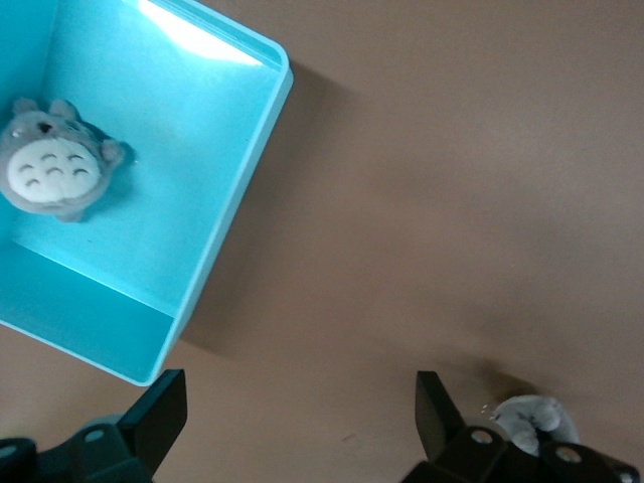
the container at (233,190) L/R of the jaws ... left
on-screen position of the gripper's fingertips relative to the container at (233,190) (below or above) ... below
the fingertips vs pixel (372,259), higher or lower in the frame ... lower
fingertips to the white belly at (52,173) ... 31cm
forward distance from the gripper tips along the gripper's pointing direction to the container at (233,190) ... 14cm
